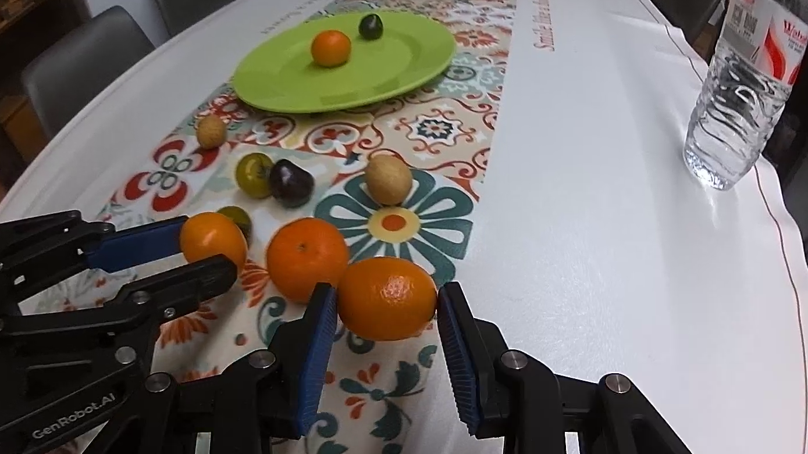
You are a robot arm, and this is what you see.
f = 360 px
How wide is the dark fruit at pixel x=289, y=181, for grasping purposes?
2.8 cm
Can you estimate how far the orange at pixel x=386, y=299 is from the dark fruit at pixel x=289, y=181?
11.5 cm
What's nearer the camera in this picture, the dark fruit at pixel x=289, y=181 or the orange at pixel x=386, y=299?
The orange
